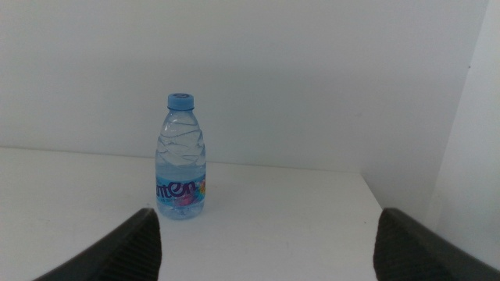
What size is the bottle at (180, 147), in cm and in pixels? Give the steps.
True size: about 16.5 cm
Endpoints: (180, 94), (180, 218)
Size in pixels = 218 - 94 = 124 px
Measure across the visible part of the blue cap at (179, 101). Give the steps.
True size: about 3.0 cm
Endpoints: (168, 101), (193, 101)
Size in pixels = 193 - 168 = 25 px
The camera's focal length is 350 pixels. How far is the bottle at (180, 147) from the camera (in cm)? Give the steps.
Depth = focal length * true size / size in pixels = 350 * 16.5 / 124 = 46.6 cm
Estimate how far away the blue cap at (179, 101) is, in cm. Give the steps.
Depth = focal length * true size / size in pixels = 350 * 3.0 / 25 = 42.0 cm
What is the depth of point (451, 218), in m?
0.604
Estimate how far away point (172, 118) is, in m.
0.438
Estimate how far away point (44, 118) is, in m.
0.640
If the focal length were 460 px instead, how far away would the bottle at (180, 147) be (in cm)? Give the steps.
Depth = focal length * true size / size in pixels = 460 * 16.5 / 124 = 61.2 cm
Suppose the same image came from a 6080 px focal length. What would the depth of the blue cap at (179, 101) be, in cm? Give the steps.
Depth = focal length * true size / size in pixels = 6080 * 3.0 / 25 = 729.6 cm
